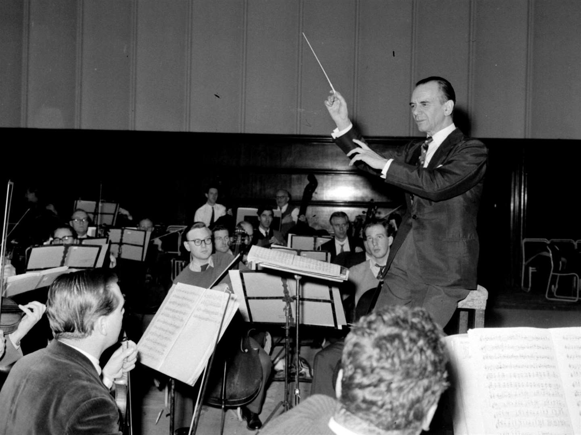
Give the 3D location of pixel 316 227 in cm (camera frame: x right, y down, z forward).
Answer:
(53, 21, 1091)

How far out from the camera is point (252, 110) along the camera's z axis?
10734 millimetres

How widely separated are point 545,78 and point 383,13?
3338mm

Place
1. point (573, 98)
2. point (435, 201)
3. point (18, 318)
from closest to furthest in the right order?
point (435, 201) < point (18, 318) < point (573, 98)

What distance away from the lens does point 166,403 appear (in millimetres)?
3957

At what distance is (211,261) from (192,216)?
22.2 feet

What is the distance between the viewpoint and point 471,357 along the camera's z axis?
171 cm

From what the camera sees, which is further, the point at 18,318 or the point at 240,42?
the point at 240,42

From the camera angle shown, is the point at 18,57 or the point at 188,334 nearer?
the point at 188,334

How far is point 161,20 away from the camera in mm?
10609

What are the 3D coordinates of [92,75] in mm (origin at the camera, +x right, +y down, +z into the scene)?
(-4065, -2916, 10797)

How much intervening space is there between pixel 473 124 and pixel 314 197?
3438 millimetres

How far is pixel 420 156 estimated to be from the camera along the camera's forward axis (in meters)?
2.65

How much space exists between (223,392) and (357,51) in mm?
8501

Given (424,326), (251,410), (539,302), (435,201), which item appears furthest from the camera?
(539,302)

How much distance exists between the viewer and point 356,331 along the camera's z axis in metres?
1.08

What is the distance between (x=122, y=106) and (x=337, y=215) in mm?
5905

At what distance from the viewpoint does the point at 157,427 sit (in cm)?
368

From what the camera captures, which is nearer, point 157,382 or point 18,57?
point 157,382

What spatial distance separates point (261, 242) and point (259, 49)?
4986 mm

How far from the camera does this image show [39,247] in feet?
16.2

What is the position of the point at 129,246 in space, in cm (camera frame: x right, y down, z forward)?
(-220, 40, 717)

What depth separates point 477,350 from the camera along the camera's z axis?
172cm
